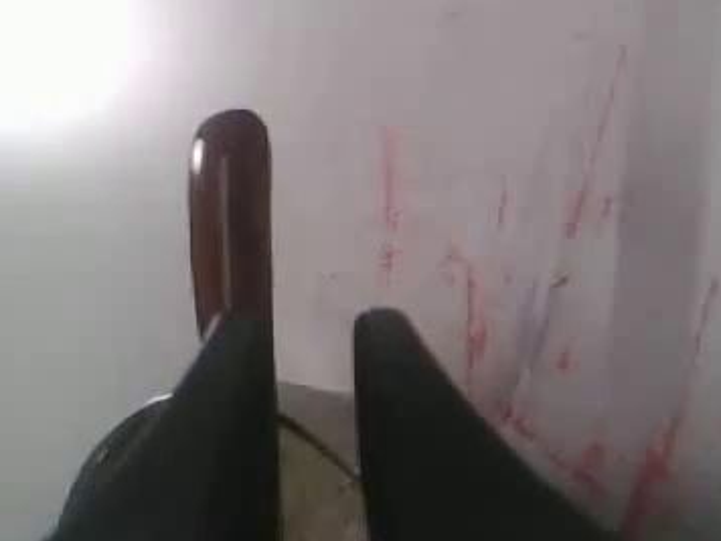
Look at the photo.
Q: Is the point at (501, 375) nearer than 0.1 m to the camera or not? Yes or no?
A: no
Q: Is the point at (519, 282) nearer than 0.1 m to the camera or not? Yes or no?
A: no
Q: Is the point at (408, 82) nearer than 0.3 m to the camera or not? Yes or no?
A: yes
